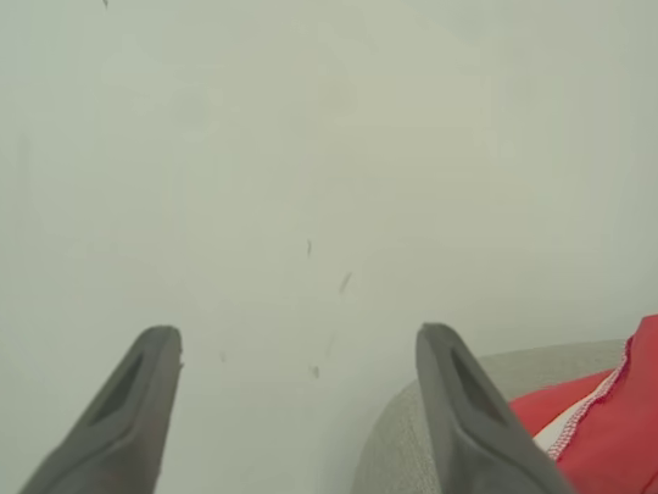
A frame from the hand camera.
1. Judging from the image, how far is pixel <313, 331> from the pale wall near <148, 87>? Round it.
My estimate is 0.25 metres.
2. If I'm looking through this camera, how far away is pixel <606, 225>? Round it.
Approximately 0.55 metres.
3. need distance pixel <347, 239> to pixel <363, 214>
Round it.
About 0.03 metres, straight-line.
4. Can you tell how far the pale wall near <148, 87> is from the camera? Round it.
The pale wall near <148, 87> sits about 0.48 metres away.
